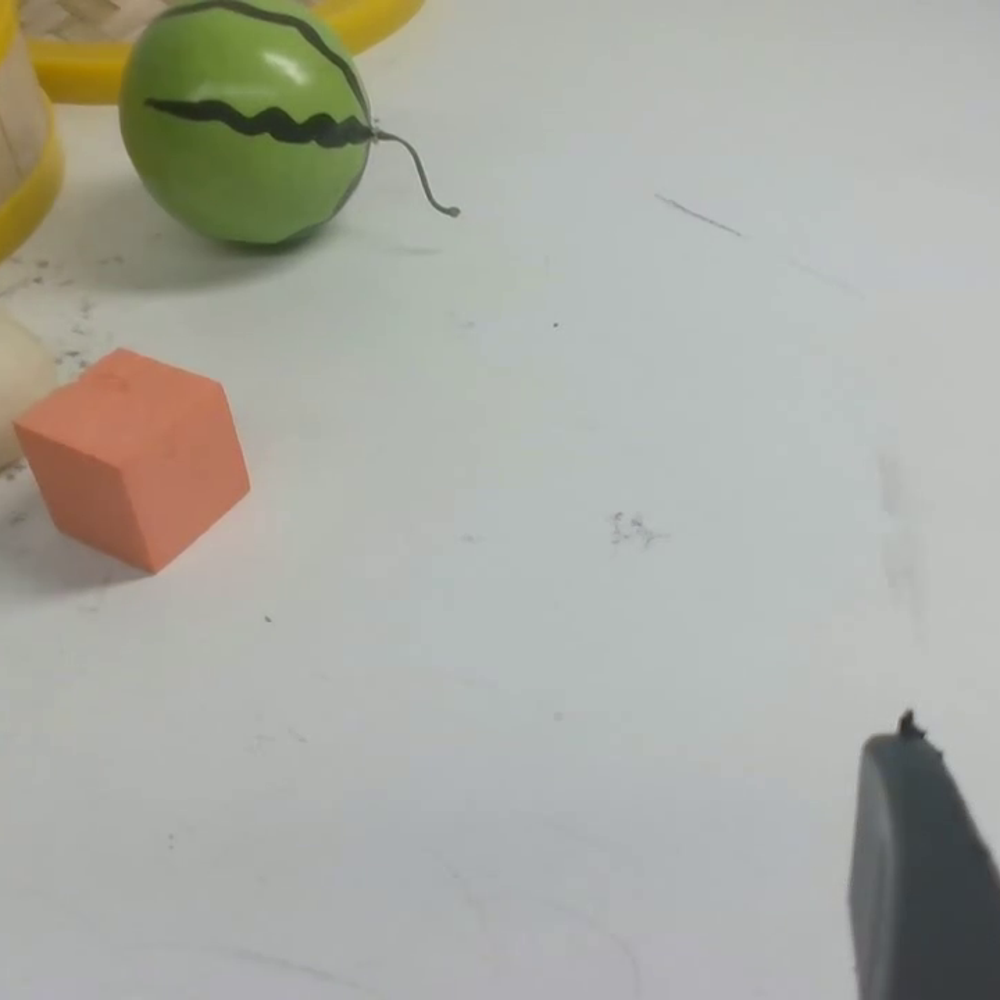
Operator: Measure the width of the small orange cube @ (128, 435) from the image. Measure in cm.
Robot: 5.5
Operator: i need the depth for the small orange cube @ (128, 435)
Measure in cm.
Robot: 29.4
